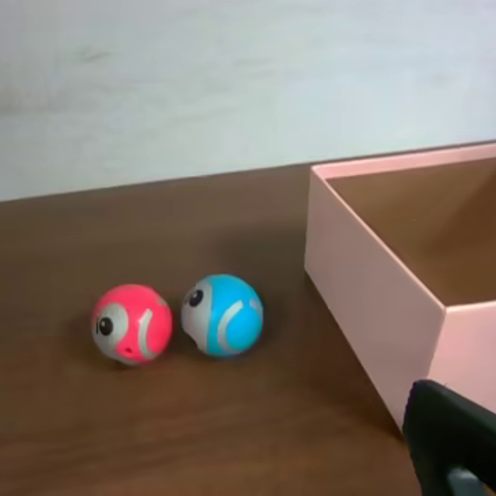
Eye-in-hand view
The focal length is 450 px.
Could you estimate how far the blue face ball at pixel <221, 312> is from the fingertips of the gripper? A rough figure will do. Answer: 21 cm
